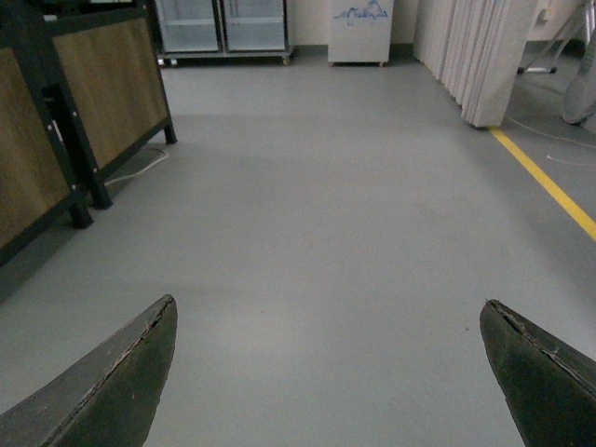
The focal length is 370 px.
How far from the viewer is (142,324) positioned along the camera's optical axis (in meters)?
0.08

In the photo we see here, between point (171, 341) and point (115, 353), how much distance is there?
2.1cm

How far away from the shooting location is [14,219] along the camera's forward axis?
1.00m

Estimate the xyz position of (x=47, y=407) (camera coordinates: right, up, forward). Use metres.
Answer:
(-0.042, -0.030, 0.062)

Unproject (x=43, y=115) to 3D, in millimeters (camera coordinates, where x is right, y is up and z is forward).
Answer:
(-756, 333, 1089)

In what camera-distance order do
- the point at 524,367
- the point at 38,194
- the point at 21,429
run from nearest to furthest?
the point at 21,429 < the point at 524,367 < the point at 38,194

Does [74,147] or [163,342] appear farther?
[74,147]

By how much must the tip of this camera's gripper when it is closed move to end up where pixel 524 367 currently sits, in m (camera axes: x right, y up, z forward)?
(0.043, -0.009, -0.018)

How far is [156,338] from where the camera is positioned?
0.278 ft

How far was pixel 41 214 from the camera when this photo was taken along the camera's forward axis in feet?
3.57

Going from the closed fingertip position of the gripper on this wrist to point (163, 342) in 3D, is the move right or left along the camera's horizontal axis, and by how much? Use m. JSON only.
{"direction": "left", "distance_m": 0.040}

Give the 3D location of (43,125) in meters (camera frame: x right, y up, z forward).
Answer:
(-0.763, 0.308, 1.098)

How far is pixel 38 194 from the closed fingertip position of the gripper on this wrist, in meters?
1.25

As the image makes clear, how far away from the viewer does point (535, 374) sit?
79 mm

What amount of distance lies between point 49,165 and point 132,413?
1295mm

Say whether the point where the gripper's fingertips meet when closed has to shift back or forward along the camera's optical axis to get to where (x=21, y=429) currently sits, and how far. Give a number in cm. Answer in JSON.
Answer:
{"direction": "back", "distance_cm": 4.3}

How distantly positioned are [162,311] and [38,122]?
127.5cm

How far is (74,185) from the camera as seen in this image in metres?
1.21

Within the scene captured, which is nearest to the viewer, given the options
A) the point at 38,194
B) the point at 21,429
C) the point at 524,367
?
the point at 21,429

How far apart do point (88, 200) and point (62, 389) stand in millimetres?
1479

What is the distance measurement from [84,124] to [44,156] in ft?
0.66

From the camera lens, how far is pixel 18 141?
1.02 m

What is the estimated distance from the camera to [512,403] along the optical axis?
86 millimetres

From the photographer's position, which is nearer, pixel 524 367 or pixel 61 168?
pixel 524 367

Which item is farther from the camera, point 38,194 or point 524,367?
point 38,194

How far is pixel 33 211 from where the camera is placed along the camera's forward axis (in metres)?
1.06
